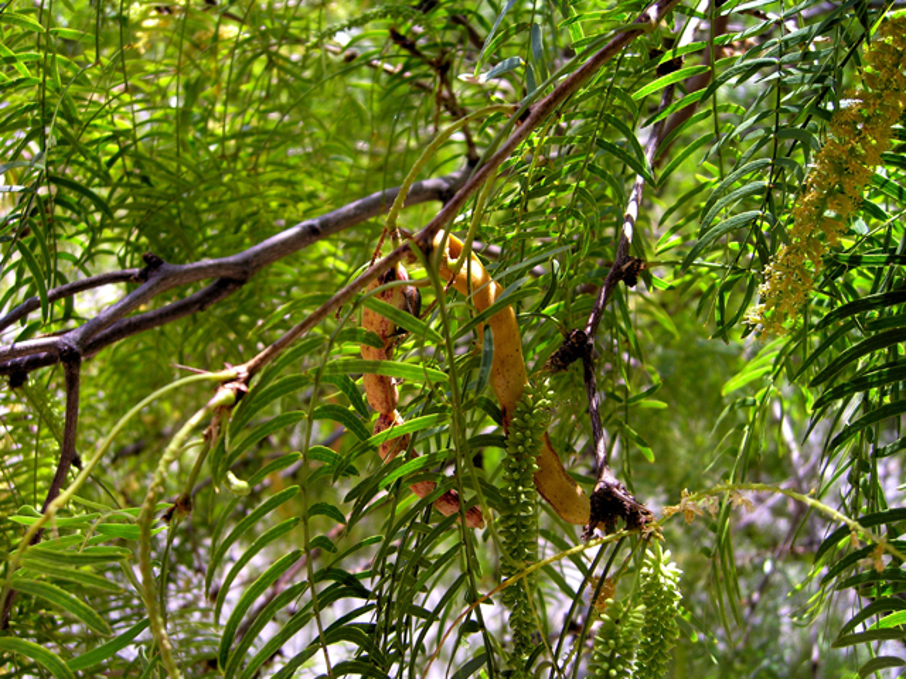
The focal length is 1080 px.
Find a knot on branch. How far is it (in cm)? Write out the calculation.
Location: (615, 507)
Edge pixels: (592, 494), (646, 525)
Size in the image = √((646 − 592)² + (525 − 494)²) = 62 px
True size ≈ 2.2 cm
Distance = focal length × true size ÷ size in the image = 1080 × 2.2 ÷ 62 = 38.3 cm
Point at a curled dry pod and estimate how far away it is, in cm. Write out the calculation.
Location: (514, 378)
Edge pixels: (452, 236), (579, 525)
Size in the image = √((579 − 452)² + (525 − 236)²) = 316 px
True size ≈ 11.1 cm
Distance = focal length × true size ÷ size in the image = 1080 × 11.1 ÷ 316 = 37.9 cm
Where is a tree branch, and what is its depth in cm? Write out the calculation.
Location: (582, 348)
Edge pixels: (591, 535), (671, 85)
Size in the image = √((671 − 591)² + (535 − 85)²) = 457 px
True size ≈ 16.6 cm
Distance = focal length × true size ÷ size in the image = 1080 × 16.6 ÷ 457 = 39.2 cm
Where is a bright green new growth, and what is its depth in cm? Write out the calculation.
Location: (521, 509)
Edge pixels: (515, 662), (527, 385)
Size in the image = √((527 − 515)² + (662 − 385)²) = 277 px
True size ≈ 9.5 cm
Distance = focal length × true size ÷ size in the image = 1080 × 9.5 ÷ 277 = 37.0 cm
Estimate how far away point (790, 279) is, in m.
0.368
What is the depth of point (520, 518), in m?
0.368
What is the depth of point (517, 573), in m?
0.360
